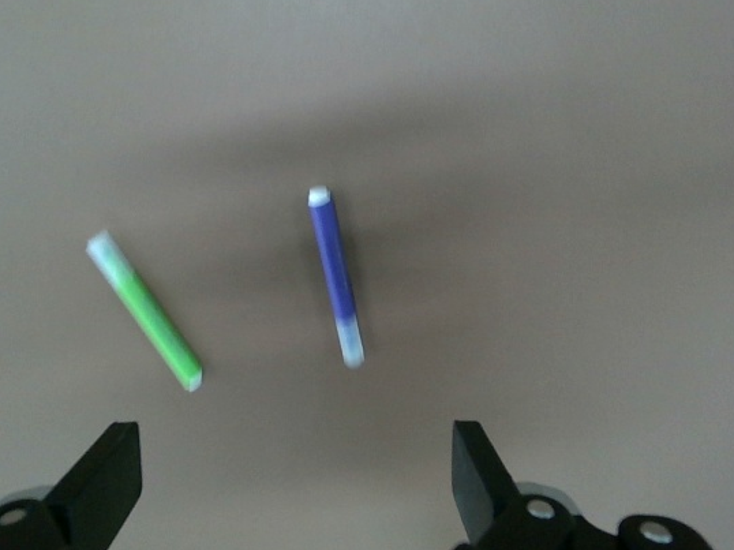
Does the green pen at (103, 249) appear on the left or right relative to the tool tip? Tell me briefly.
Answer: The answer is left.
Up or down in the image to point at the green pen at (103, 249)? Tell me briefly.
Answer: Up in the wrist-cam view.
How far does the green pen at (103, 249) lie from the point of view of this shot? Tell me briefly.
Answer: Approximately 37.1 cm.
